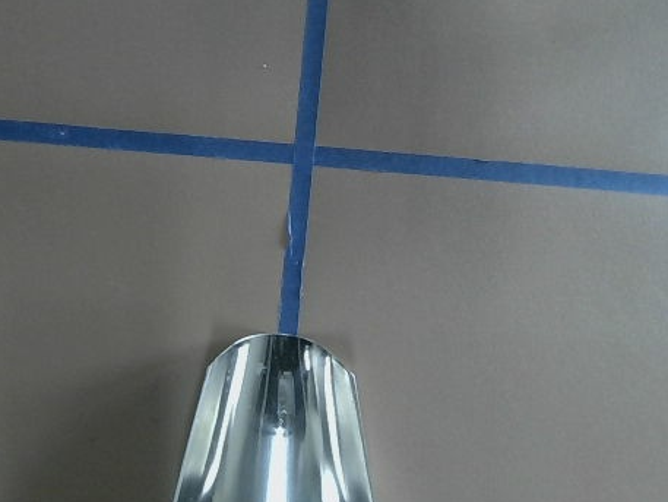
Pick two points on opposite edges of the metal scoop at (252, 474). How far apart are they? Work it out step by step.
True size ~ 8.8 cm
Opposite edges: (180, 474), (366, 474)
Size in the image = 366 - 180 = 186 px
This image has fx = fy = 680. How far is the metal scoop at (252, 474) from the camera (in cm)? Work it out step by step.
Distance = focal length * true size / size in the image = 680 * 8.8 / 186 = 32.2 cm
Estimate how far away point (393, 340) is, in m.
0.34
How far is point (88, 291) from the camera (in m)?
0.34
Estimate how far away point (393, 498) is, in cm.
34.7
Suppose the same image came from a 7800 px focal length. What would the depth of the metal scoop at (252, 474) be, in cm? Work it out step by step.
Distance = focal length * true size / size in the image = 7800 * 8.8 / 186 = 369.0 cm
